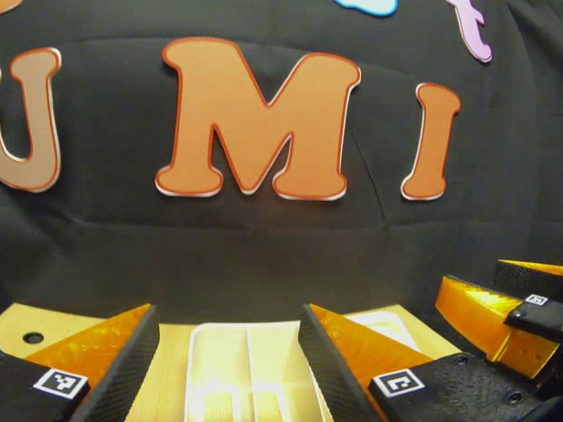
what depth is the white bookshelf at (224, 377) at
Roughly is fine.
That's 44 cm.
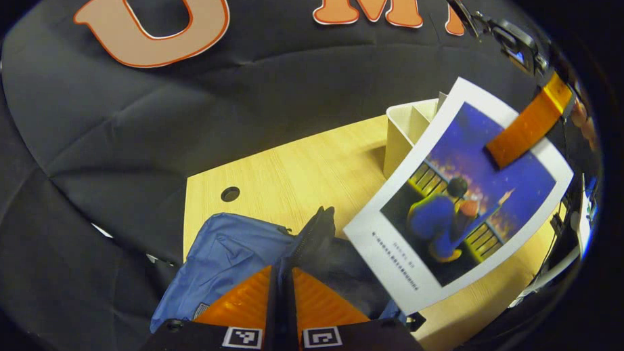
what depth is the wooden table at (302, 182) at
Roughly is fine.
That's 57 cm.
